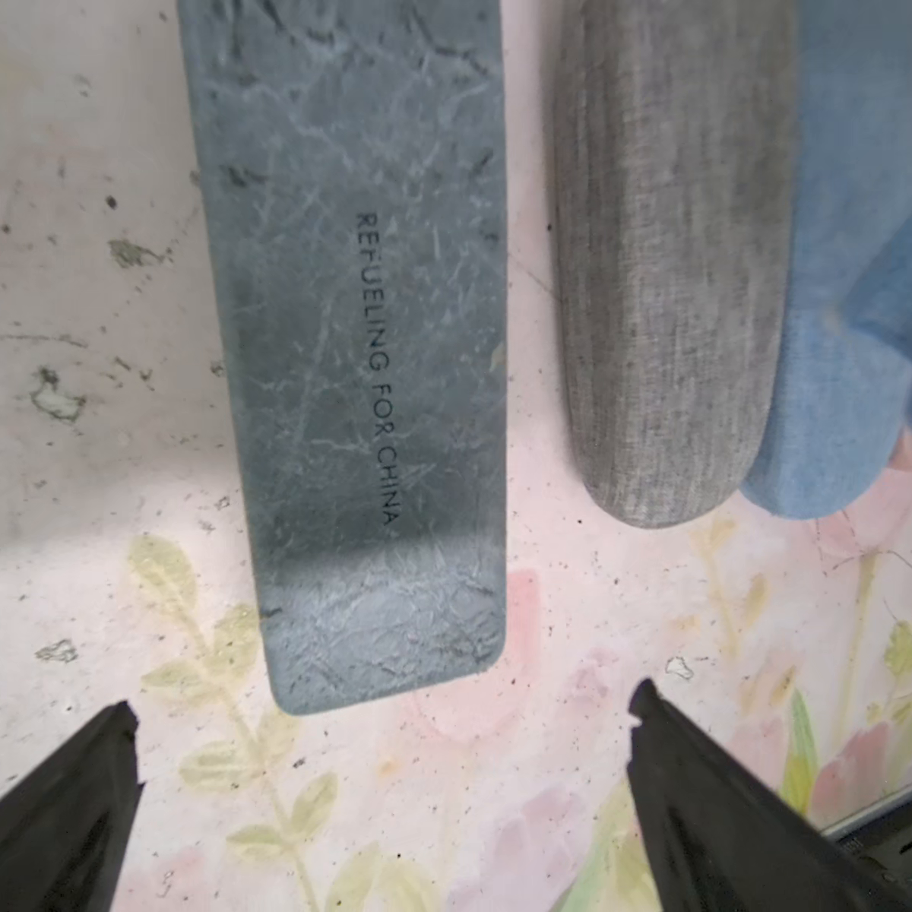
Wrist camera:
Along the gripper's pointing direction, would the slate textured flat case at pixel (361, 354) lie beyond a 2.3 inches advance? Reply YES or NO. NO.
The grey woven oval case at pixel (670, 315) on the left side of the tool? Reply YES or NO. NO.
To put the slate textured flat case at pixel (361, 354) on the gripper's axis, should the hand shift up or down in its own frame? It's up.
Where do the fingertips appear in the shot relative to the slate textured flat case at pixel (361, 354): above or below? The fingertips appear below the slate textured flat case at pixel (361, 354) in the shot.
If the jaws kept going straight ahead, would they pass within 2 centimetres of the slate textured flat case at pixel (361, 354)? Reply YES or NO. NO.
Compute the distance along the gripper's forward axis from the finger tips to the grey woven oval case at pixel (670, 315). 7.2 centimetres from the fingertips.
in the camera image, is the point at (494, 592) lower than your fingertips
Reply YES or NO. NO.
